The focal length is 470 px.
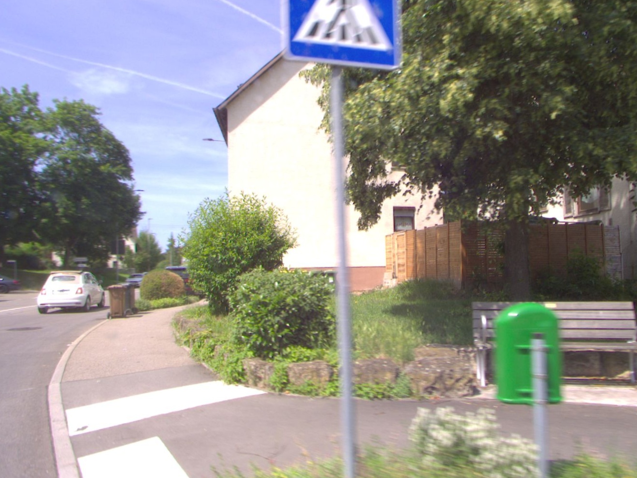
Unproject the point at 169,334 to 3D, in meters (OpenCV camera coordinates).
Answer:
(-3.23, 2.03, 10.48)

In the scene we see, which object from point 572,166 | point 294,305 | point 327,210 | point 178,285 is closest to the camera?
point 294,305

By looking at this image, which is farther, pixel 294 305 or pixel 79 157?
pixel 79 157

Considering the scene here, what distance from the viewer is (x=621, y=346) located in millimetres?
6535

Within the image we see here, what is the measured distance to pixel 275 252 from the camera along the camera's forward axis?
35.3 feet

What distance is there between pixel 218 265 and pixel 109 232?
4326cm

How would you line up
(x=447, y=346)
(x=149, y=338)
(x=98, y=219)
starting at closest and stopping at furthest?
(x=447, y=346), (x=149, y=338), (x=98, y=219)

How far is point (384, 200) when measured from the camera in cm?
866

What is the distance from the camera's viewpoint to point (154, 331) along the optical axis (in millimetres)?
11033

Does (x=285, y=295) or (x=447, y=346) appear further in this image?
(x=447, y=346)

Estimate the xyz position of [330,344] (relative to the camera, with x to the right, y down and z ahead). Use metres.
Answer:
(0.18, 1.37, 6.30)

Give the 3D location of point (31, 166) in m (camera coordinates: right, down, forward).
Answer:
(-27.82, -6.68, 48.26)

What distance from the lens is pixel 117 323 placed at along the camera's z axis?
41.6 ft

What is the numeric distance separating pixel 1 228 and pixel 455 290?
44.8 metres

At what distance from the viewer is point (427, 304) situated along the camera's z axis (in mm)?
11098

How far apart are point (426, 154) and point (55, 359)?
22.5 ft

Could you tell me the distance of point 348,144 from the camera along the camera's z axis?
2380 millimetres

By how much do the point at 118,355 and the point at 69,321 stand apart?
7180 millimetres

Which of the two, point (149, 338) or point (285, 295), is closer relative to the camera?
point (285, 295)

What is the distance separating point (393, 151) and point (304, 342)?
258cm

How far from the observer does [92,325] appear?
1299cm

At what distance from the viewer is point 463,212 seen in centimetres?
657

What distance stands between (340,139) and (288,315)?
3810 mm
